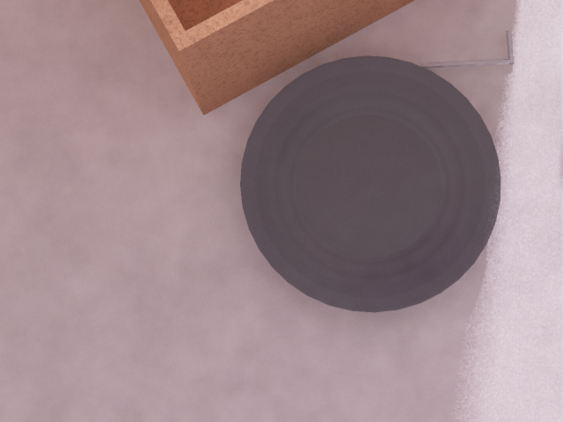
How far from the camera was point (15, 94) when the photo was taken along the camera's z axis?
821mm

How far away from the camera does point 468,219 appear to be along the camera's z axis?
0.786 metres

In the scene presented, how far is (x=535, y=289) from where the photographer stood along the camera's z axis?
0.791 m

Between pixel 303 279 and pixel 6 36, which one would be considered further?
pixel 6 36

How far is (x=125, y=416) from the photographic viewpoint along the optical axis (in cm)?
78.2

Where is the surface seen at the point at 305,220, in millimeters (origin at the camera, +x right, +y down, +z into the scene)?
(19, 7, 798)

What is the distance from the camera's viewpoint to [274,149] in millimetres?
798

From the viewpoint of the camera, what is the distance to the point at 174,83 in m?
0.820

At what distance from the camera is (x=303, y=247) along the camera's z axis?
789 millimetres

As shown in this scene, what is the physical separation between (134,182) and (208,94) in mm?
98

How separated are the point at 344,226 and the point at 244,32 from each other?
190 mm

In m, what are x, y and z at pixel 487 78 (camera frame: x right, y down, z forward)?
(0.165, -0.106, 0.817)

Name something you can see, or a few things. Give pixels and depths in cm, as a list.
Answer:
- plate [370,184]: 80.1 cm

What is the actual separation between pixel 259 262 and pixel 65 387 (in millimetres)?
177

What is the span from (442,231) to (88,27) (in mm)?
328

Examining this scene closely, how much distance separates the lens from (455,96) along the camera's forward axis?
0.793m

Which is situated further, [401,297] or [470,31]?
[470,31]
